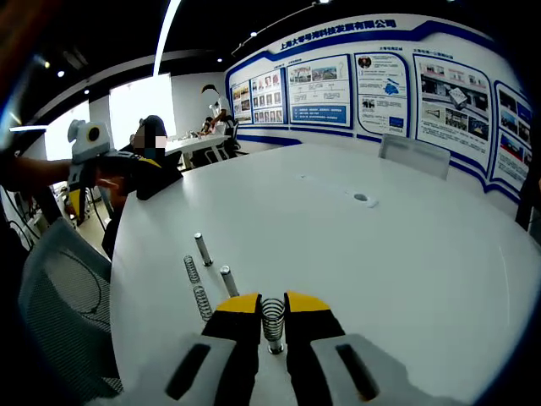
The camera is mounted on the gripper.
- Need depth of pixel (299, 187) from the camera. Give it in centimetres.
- 50.7 cm
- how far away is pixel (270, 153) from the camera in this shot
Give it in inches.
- 36.8 in
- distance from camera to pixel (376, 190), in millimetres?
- 471 mm
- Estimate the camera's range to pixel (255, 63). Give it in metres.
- 2.757 m
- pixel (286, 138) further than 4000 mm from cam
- no
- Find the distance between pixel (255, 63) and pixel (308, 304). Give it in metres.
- 4.083 m
